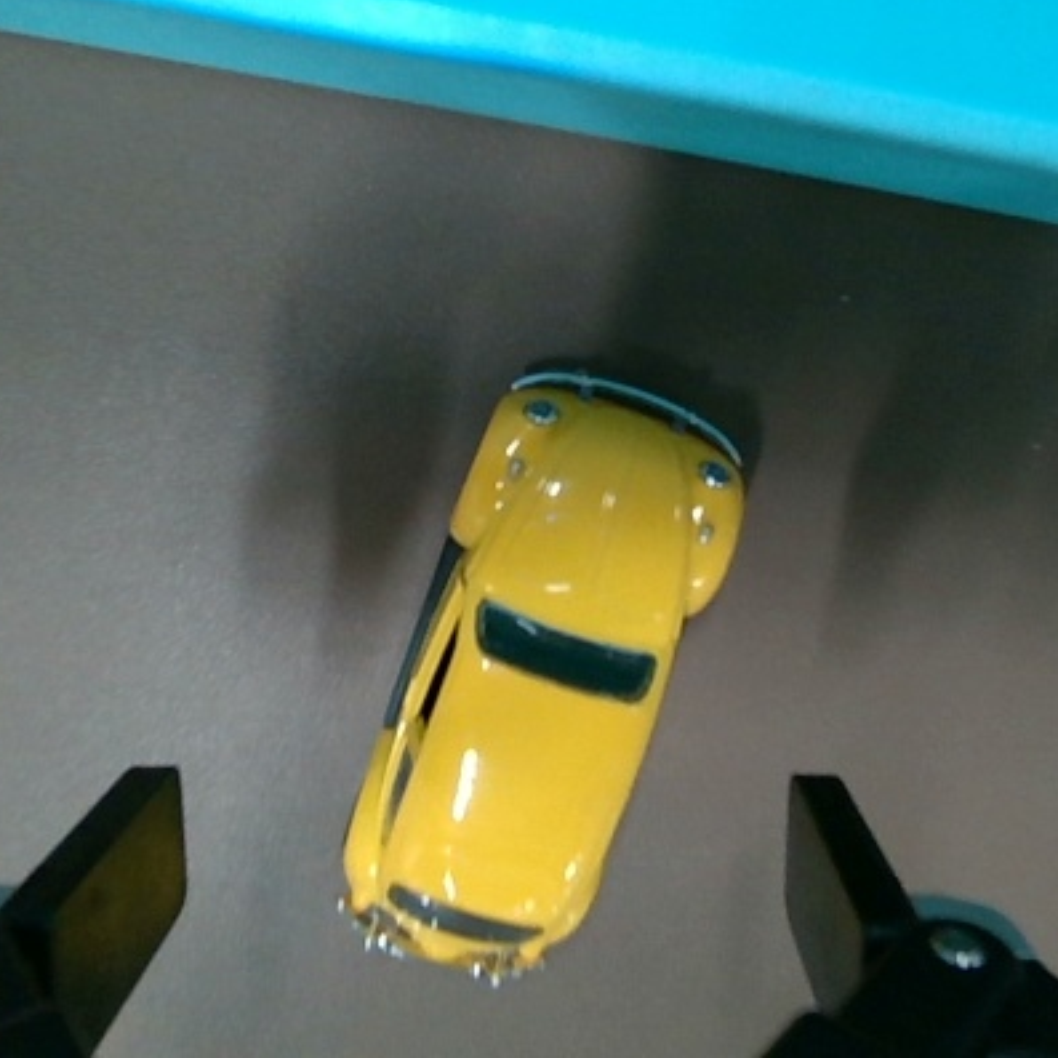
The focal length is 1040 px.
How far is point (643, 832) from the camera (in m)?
0.205
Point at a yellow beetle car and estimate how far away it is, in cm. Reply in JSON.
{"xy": [552, 688], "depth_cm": 16.4}
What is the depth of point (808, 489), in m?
0.196
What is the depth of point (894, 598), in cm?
19.9
